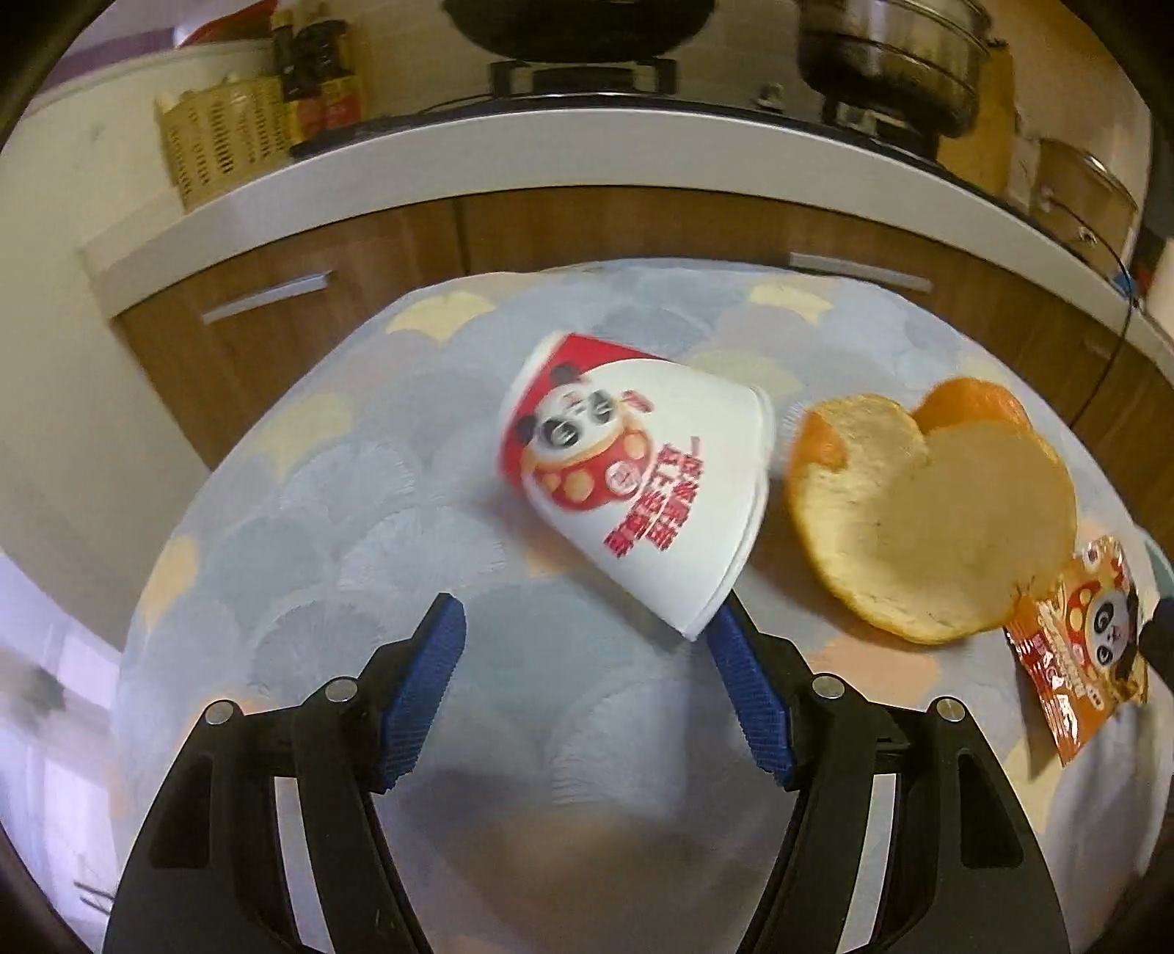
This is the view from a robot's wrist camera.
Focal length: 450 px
Input: Verify: width of the white paper cup at (646, 478) > 2 inches? Format: JSON
Output: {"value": true}
Input: What is the depth value of the round table at (309, 514) (inches)? Format: JSON
Output: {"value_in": 5.7}
Input: Let me know the depth of the white paper cup at (646, 478). In inches, please. Format: JSON
Output: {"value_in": 4.1}
